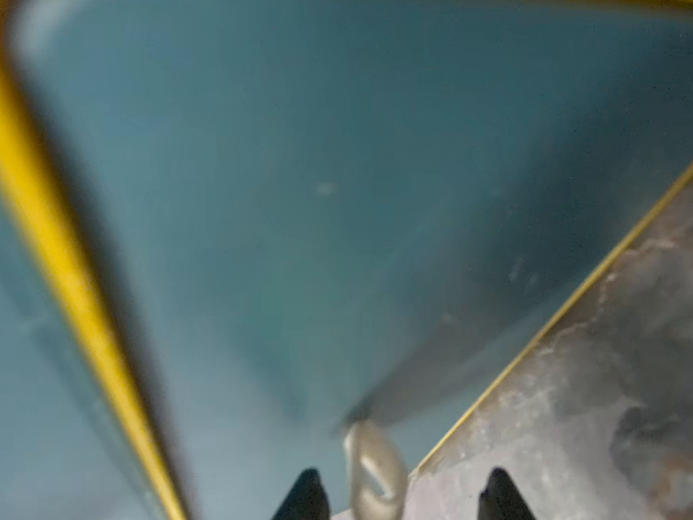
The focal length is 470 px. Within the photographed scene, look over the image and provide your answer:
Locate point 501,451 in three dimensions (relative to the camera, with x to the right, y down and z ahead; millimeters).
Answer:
(40, 45, 119)

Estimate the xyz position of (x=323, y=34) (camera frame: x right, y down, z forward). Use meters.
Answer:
(-0.001, -0.015, 0.034)

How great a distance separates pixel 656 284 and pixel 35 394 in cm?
8.4

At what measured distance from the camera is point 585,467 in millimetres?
91

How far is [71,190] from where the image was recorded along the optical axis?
38mm

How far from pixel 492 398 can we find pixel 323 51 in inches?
4.11

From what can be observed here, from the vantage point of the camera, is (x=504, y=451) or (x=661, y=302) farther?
(x=504, y=451)

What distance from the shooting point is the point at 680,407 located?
0.07 meters

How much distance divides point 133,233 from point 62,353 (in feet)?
0.06

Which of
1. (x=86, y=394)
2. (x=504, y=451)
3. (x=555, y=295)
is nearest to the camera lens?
(x=86, y=394)

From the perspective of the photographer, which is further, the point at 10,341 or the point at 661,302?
the point at 661,302

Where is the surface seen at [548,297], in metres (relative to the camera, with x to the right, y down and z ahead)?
(0.034, 0.006, 0.076)

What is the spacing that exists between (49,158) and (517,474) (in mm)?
114

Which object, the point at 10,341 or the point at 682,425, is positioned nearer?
the point at 10,341

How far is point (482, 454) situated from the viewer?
0.13 m

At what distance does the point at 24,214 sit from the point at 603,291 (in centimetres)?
8.2

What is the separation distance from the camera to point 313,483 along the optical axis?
0.09 metres

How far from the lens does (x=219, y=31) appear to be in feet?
0.11

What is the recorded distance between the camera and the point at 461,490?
14.3 centimetres

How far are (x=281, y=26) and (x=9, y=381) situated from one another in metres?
0.04

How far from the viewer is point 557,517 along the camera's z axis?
10.2cm

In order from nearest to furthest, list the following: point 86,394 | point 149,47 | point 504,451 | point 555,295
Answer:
point 149,47 < point 86,394 < point 555,295 < point 504,451

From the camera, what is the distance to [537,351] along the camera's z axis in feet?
0.33
